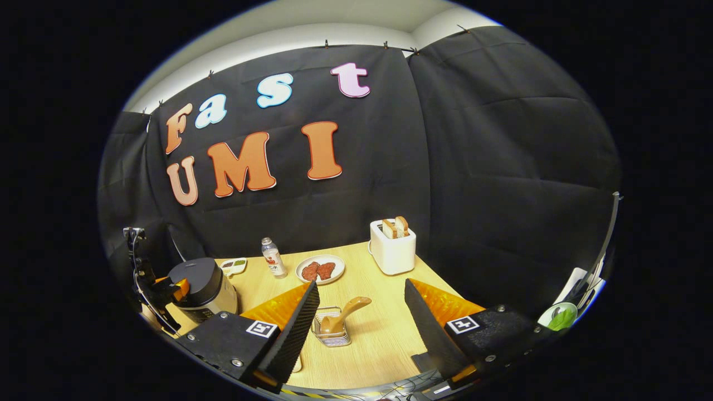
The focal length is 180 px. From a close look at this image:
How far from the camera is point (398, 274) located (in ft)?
1.892

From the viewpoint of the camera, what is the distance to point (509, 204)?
1.725ft

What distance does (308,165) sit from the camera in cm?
79.6

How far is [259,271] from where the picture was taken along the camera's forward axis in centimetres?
66.9

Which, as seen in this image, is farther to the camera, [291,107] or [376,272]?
[291,107]

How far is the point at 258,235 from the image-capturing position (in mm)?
820

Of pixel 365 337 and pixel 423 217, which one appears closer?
pixel 365 337

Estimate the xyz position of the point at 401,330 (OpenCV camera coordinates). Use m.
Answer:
(0.104, 0.356, 0.323)

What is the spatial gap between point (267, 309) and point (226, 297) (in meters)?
0.493

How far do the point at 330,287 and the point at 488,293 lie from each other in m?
0.771

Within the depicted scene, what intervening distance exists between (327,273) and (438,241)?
65.2 centimetres

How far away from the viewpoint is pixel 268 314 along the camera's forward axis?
0.080 m

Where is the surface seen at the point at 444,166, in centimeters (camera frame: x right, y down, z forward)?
(43.8, -21.7, 82.3)

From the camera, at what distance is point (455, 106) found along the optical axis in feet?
2.131

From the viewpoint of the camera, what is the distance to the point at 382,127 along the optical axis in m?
0.817

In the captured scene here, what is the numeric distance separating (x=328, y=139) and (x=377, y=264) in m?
0.664

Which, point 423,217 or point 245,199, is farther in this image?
point 423,217
